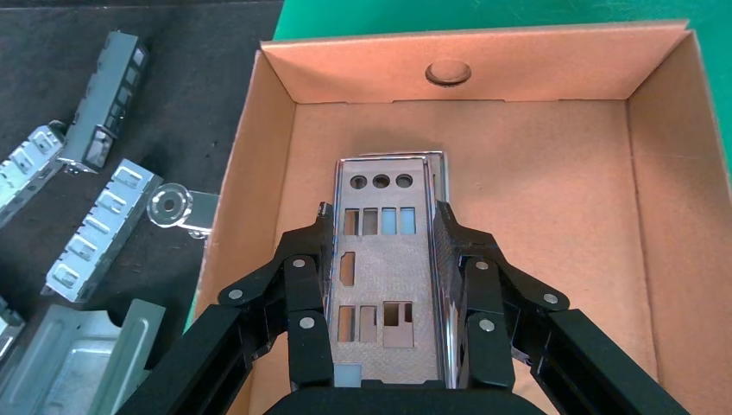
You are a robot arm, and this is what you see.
**Question:** Which is farther out, pixel (x=463, y=174) or pixel (x=49, y=327)?
1: pixel (x=49, y=327)
2: pixel (x=463, y=174)
**Answer:** 1

**Question:** Range to pixel (x=378, y=169)?
1: 18.7 cm
2: 8.9 cm
3: 39.2 cm
4: 4.2 cm
**Answer:** 1

**Question:** Give the depth of pixel (x=33, y=266) relative to the camera.
1: 61.3 cm
2: 32.2 cm
**Answer:** 2

**Question:** Estimate how far from the lens pixel (x=470, y=186) is.
1: 86.4 cm
2: 10.3 cm
3: 21.0 cm
4: 42.6 cm
**Answer:** 3

